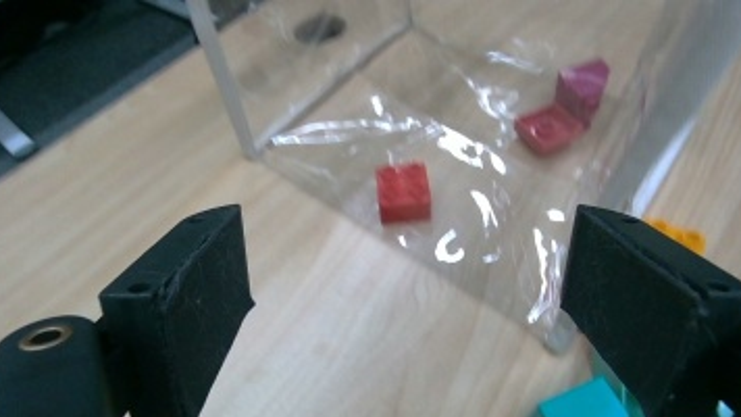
the red block near 404,182, width
[cm] Tell me briefly. Answer: Somewhere near 3.1 centimetres.
The red block near 404,182 — depth in cm? Tell me briefly. Answer: About 27.8 centimetres from the camera.
